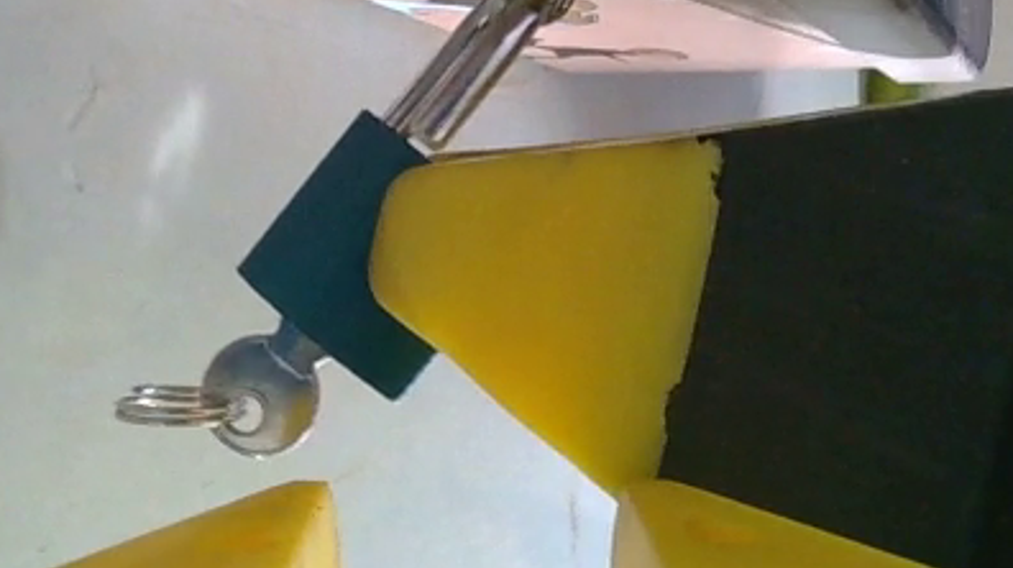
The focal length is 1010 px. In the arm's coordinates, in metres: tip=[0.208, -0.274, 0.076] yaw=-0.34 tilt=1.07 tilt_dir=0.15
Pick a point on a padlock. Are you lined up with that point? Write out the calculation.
Padlock: at (323, 269)
Going straight down, the gripper lands at: (61, 432)
Gap right in the image: about 0.008 m
Gap up in the image: about 0.023 m
Image right, in the arm's axes = (cos(yaw), sin(yaw)) = (cos(-0.34), sin(-0.34)) = (0.943, -0.333)
Image up, in the arm's axes = (-sin(yaw), cos(yaw)) = (0.333, 0.943)
Move = gap right * image right + gap up * image up = 0.008 * (0.943, -0.333) + 0.023 * (0.333, 0.943) = (0.015, 0.019) m
Goal = tip + move = (0.208, -0.274) + (0.015, 0.019) = (0.223, -0.255) m
Length of the move = sqrt(0.015^2 + 0.019^2) = 0.024 m
Lined up (within 0.02 m)? 0.024 >= 0.02, so no
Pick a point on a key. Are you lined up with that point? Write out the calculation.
Key: at (264, 392)
Going straight down, the gripper lands at: (61, 432)
Gap right in the image: about 0.008 m
Gap up in the image: about 0.007 m
Image right, in the arm's axes = (cos(yaw), sin(yaw)) = (cos(-0.34), sin(-0.34)) = (0.943, -0.333)
Image up, in the arm's axes = (-sin(yaw), cos(yaw)) = (0.333, 0.943)
Move = gap right * image right + gap up * image up = 0.008 * (0.943, -0.333) + 0.007 * (0.333, 0.943) = (0.010, 0.004) m
Goal = tip + move = (0.208, -0.274) + (0.010, 0.004) = (0.218, -0.270) m
Length of the move = sqrt(0.010^2 + 0.004^2) = 0.011 m
Lined up (within 0.02 m)? 0.011 < 0.02, so yes
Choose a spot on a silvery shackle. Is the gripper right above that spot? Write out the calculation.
Silvery shackle: at (461, 80)
Going straight down, the gripper lands at: (61, 432)
Gap right in the image: about 0.018 m
Gap up in the image: about 0.043 m
Image right, in the arm's axes = (cos(yaw), sin(yaw)) = (cos(-0.34), sin(-0.34)) = (0.943, -0.333)
Image up, in the arm's axes = (-sin(yaw), cos(yaw)) = (0.333, 0.943)
Move = gap right * image right + gap up * image up = 0.018 * (0.943, -0.333) + 0.043 * (0.333, 0.943) = (0.031, 0.035) m
Goal = tip + move = (0.208, -0.274) + (0.031, 0.035) = (0.239, -0.239) m
Length of the move = sqrt(0.031^2 + 0.035^2) = 0.047 m
Lined up (within 0.02 m)? 0.047 >= 0.02, so no
